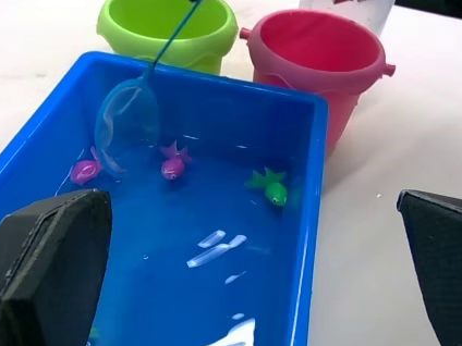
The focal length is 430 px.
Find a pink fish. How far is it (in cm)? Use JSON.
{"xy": [174, 165], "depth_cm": 32.6}
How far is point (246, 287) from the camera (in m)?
0.274
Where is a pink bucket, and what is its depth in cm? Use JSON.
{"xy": [309, 51], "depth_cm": 37.2}
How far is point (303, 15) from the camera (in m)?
0.357
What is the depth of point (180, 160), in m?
0.333
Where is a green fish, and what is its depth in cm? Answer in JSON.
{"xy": [271, 182], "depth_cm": 32.8}
